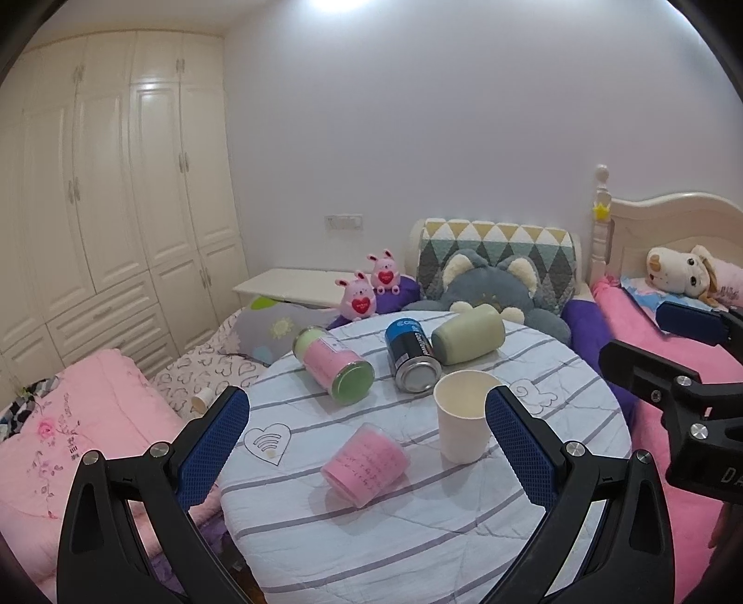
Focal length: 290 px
Which side of the frame, right or left, would you cut away to lose the blue-black can at (410, 356) while keeping the small paper cup at (202, 398)? Answer: right
Suppose the small paper cup at (202, 398) is centered in the frame; which way should the camera turn to center the white paper cup at (464, 418) instead, right or left? Answer: right
Trimming the image upward from its lower edge, which of the pink cup at (365, 465) or the pale green cup at (466, 335) is the first to be trimmed off? Answer: the pink cup
Would the small paper cup at (202, 398) need a longer hook than the pink-and-green canister at (332, 363) to pull it in to the camera? Answer: yes
Suppose the small paper cup at (202, 398) were placed in the pale green cup at (466, 335)'s spot. Would it appear larger in the camera image than it does now? Answer: yes
